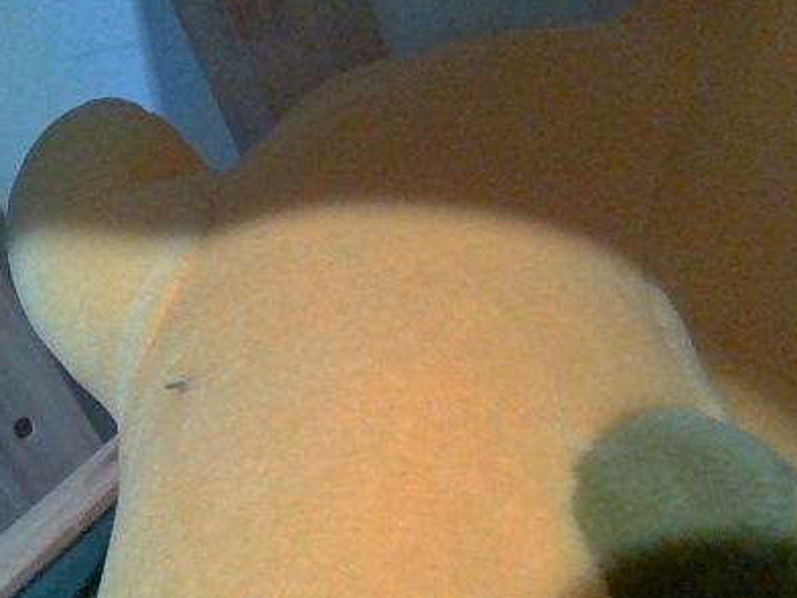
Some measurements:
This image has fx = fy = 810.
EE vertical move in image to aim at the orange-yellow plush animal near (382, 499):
Up.
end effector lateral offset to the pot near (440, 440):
No pot in view.
